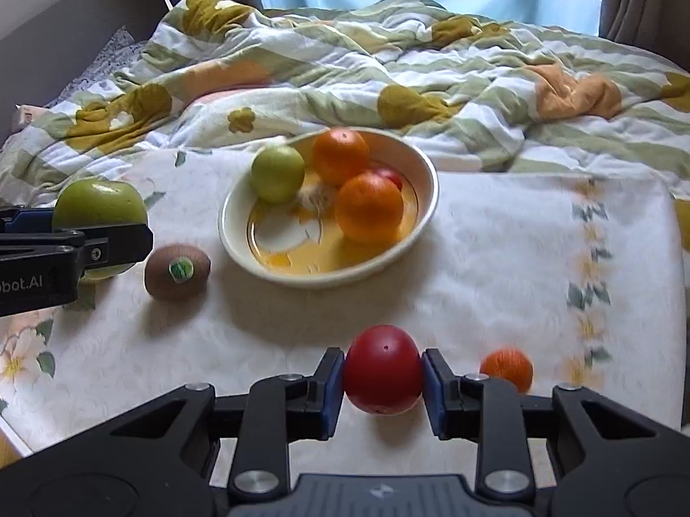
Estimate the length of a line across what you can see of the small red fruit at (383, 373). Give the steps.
True size ≈ 2.8 cm
Edges: (383, 325), (383, 413)
Apparent size = 413 - 325 = 88 px
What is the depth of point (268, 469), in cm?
6.1
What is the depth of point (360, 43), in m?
1.019
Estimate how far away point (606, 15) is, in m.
1.073
